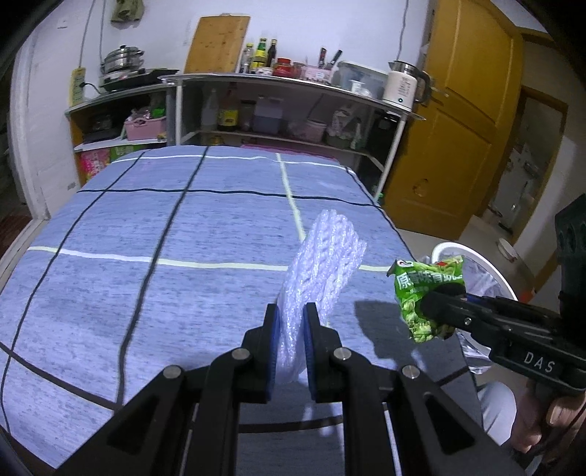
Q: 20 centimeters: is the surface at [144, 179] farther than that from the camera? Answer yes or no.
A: Yes.
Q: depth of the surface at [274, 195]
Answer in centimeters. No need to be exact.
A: 35
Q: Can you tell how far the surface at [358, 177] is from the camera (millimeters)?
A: 1378
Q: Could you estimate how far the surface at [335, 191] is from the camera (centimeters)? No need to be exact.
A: 40
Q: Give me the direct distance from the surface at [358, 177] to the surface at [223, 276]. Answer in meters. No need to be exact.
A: 1.37
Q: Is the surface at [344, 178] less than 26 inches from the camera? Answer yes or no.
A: Yes.
